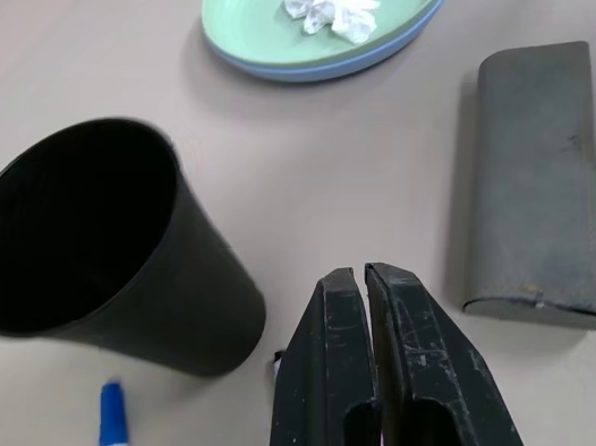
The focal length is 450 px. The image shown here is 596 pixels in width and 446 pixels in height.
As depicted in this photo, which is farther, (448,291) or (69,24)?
(69,24)

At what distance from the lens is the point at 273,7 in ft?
1.194

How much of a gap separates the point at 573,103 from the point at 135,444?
0.921 ft

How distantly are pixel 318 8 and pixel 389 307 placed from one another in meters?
0.303

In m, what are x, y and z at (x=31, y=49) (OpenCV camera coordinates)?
(-0.259, -0.169, 0.446)

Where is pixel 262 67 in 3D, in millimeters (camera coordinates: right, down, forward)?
(-24, -105, 305)

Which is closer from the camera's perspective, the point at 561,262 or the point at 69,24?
the point at 561,262

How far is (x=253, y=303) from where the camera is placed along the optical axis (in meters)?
0.221

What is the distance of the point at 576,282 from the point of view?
18.1 centimetres

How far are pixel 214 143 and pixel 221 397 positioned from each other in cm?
17.1

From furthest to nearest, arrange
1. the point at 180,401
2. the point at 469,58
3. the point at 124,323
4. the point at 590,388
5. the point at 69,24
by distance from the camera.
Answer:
1. the point at 69,24
2. the point at 469,58
3. the point at 180,401
4. the point at 590,388
5. the point at 124,323

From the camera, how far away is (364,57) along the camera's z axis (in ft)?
0.931

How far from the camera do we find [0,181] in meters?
0.157

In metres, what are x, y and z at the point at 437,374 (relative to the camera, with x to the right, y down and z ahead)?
(0.020, 0.022, 0.062)

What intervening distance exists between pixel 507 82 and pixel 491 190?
0.223 ft

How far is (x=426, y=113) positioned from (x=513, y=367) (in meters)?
0.158

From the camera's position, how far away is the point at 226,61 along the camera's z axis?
35.4cm

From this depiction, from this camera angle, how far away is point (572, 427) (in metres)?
0.177

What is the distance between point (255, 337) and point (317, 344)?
6.44 inches

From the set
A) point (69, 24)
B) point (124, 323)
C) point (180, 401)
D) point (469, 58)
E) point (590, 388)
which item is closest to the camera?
point (124, 323)

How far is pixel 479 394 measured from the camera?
0.060m

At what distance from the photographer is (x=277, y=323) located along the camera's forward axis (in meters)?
0.234
